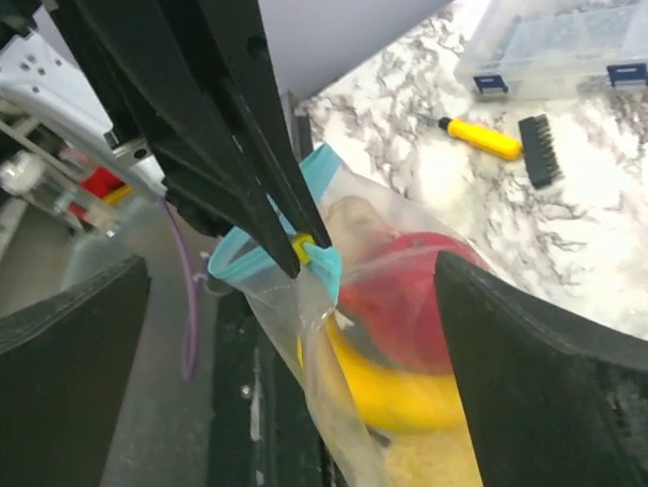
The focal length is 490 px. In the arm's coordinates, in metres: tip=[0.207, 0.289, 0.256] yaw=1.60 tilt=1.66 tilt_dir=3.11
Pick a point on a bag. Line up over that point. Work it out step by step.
Bag: at (353, 326)
Spot straight below the gripper: (335, 300)
Gap right in the image ≈ -0.043 m (measured in the arm's xy plane; from this camera angle, the point appears right of the landing spot)
Gap up in the image ≈ 0.047 m (measured in the arm's xy plane; from this camera angle, the point appears below the landing spot)
Image right, in the arm's axes = (cos(yaw), sin(yaw)) = (cos(1.60), sin(1.60)) = (-0.029, 1.000)
Image up, in the arm's axes = (-sin(yaw), cos(yaw)) = (-1.000, -0.029)
Move = gap right × image right + gap up × image up = -0.043 × (-0.029, 1.000) + 0.047 × (-1.000, -0.029) = (-0.046, -0.044) m
Goal = tip + move = (0.207, 0.289) + (-0.046, -0.044) = (0.161, 0.245) m
Length of the move = √((-0.046)² + (-0.044)²) = 0.064 m
Lined up already (within 0.02 m)? 0.064 ≥ 0.02, so no
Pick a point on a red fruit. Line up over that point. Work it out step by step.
Red fruit: at (395, 302)
Spot straight below the gripper: (335, 300)
Gap right in the image ≈ -0.011 m (measured in the arm's xy plane; from this camera angle, the point appears right of the landing spot)
Gap up in the image ≈ 0.042 m
Image right, in the arm's axes = (cos(yaw), sin(yaw)) = (cos(1.60), sin(1.60)) = (-0.029, 1.000)
Image up, in the arm's axes = (-sin(yaw), cos(yaw)) = (-1.000, -0.029)
Move = gap right × image right + gap up × image up = -0.011 × (-0.029, 1.000) + 0.042 × (-1.000, -0.029) = (-0.042, -0.012) m
Goal = tip + move = (0.207, 0.289) + (-0.042, -0.012) = (0.165, 0.277) m
Length of the move = √((-0.042)² + (-0.012)²) = 0.044 m
Lined up already (within 0.02 m)? 0.044 ≥ 0.02, so no
